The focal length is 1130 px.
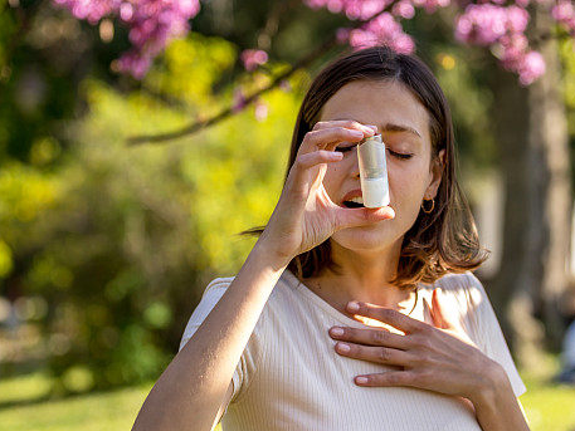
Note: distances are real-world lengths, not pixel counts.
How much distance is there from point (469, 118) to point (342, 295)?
18085 millimetres

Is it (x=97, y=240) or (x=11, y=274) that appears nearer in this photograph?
(x=97, y=240)

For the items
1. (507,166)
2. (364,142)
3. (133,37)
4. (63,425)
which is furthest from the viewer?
(507,166)

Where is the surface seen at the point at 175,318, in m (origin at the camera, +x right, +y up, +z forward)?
(-1.48, -1.37, 15.20)

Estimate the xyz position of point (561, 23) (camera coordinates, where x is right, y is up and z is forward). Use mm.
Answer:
(1304, 916, 5283)

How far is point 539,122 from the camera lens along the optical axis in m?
14.2

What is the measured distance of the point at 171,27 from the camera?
17.1 feet

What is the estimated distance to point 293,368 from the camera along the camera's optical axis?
2.08 metres

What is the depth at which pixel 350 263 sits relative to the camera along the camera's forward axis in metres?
2.31

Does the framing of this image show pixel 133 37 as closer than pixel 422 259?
No

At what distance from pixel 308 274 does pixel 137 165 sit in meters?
12.5

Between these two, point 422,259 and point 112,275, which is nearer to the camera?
point 422,259

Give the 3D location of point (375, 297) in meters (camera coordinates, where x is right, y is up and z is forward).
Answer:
(0.18, -0.17, 2.33)

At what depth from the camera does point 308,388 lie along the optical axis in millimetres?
2075

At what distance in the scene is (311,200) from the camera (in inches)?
82.0

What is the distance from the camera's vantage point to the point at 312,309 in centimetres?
220

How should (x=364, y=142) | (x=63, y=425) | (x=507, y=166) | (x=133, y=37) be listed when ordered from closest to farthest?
(x=364, y=142), (x=133, y=37), (x=63, y=425), (x=507, y=166)

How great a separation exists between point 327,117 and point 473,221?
21.9 inches

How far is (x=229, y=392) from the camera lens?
2.03 m

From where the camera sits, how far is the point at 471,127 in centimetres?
2039

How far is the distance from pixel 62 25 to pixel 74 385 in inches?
250

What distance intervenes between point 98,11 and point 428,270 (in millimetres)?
3011

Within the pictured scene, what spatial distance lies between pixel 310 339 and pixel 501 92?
12610 mm
